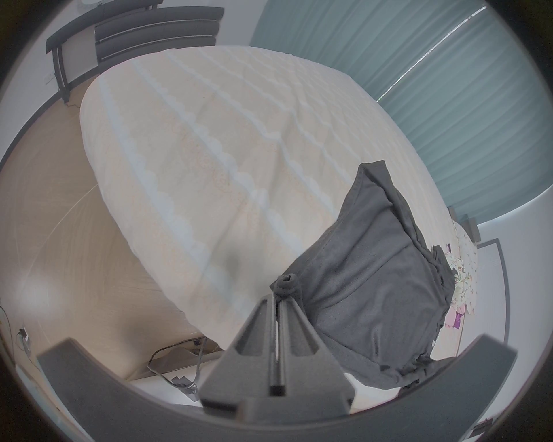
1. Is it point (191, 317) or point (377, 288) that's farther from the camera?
Point (377, 288) lies farther out.
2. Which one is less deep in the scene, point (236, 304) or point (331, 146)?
The nearer one is point (236, 304).
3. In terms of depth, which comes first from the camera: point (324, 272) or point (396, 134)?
Point (324, 272), it seems.
